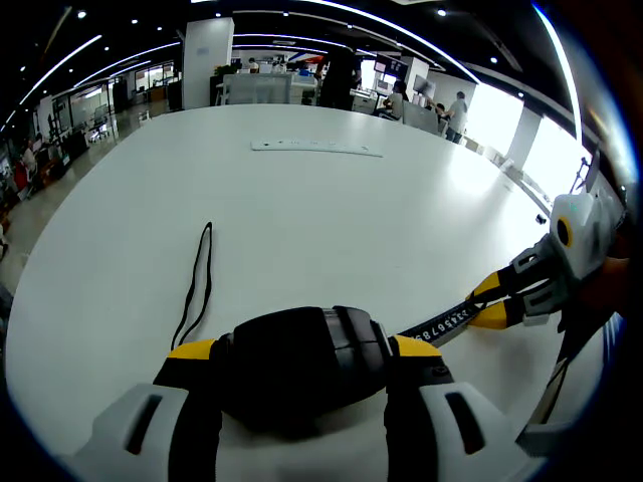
**Question:** Estimate the distance from the camera to the spot at pixel [224, 238].
a) 202 mm
b) 123 mm
**Answer:** a)

**Question:** How far would I have to move to get from the rounded black case @ [302, 386] to the spot at pixel [357, 207] in a straight line?
a) 55 mm
b) 116 mm
c) 244 mm
d) 512 mm
**Answer:** c)

**Question:** How far is the rounded black case @ [302, 386] from where the picture was taken?
a) 62 mm
b) 29 mm
c) 13 mm
**Answer:** a)

**Question:** Quick one: depth of the spot at pixel [198, 206]?
a) 505 mm
b) 48 mm
c) 230 mm
d) 105 mm
**Answer:** c)

**Question:** Quick one: depth of the spot at pixel [180, 171]?
a) 285 mm
b) 141 mm
c) 69 mm
d) 34 mm
**Answer:** a)

**Question:** Of the spot at pixel [202, 279] and the spot at pixel [357, 207], which has the smaller depth?
a) the spot at pixel [357, 207]
b) the spot at pixel [202, 279]
**Answer:** b)

